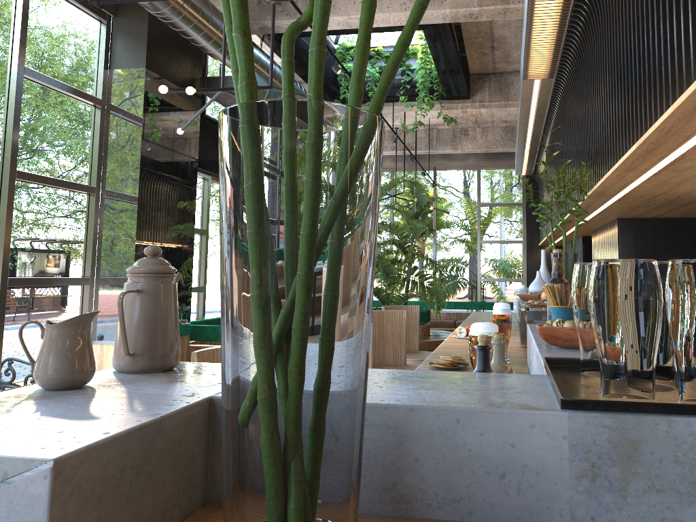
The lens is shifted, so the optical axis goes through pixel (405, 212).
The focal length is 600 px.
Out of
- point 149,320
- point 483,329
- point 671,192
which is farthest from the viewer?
point 671,192

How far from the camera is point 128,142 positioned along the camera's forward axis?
5536 mm

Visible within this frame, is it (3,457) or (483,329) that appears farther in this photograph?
(483,329)

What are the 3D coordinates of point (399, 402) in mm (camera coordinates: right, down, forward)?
(-9, 272, 868)

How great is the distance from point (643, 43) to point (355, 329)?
282 cm

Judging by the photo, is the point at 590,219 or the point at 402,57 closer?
the point at 402,57

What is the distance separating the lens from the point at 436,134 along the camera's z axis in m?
12.6

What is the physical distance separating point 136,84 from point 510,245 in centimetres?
900

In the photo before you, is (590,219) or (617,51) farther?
(590,219)

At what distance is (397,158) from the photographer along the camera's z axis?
13.5 metres

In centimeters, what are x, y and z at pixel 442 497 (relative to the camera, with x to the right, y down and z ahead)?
(5, 39, 83)

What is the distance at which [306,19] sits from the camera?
2.88ft

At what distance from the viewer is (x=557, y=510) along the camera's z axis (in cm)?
80

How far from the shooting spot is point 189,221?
635 cm

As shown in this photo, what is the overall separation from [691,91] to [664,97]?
0.49 meters

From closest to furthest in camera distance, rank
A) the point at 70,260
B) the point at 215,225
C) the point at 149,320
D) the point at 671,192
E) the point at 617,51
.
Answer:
the point at 149,320
the point at 617,51
the point at 671,192
the point at 70,260
the point at 215,225

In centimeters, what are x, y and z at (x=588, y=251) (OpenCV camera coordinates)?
(289, 62, 950)

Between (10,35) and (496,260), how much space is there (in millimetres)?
10051

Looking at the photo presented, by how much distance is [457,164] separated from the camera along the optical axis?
13.3 m

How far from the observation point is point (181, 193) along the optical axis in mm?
6181

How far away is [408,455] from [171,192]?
5.69 metres

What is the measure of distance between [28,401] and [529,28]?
2005mm

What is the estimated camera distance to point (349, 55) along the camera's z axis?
29.6ft
